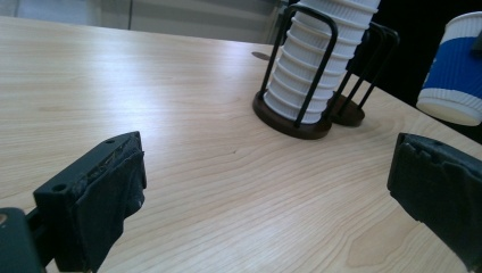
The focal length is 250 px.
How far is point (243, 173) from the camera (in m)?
0.216
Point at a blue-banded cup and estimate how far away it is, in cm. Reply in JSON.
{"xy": [458, 68], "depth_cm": 23.4}
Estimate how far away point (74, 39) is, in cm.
34.3
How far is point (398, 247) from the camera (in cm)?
19.4
